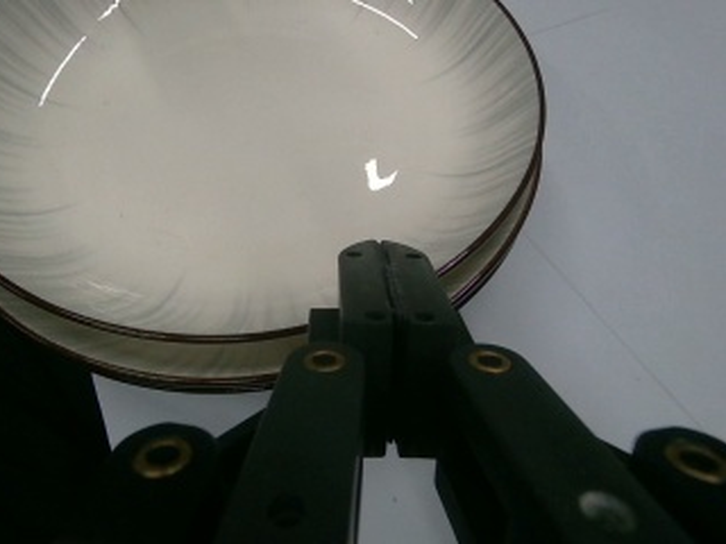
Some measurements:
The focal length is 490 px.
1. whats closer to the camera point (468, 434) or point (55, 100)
Point (468, 434)
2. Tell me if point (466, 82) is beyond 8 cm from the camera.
Yep
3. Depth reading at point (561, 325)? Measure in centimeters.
16.3 cm
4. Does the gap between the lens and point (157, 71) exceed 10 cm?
Yep
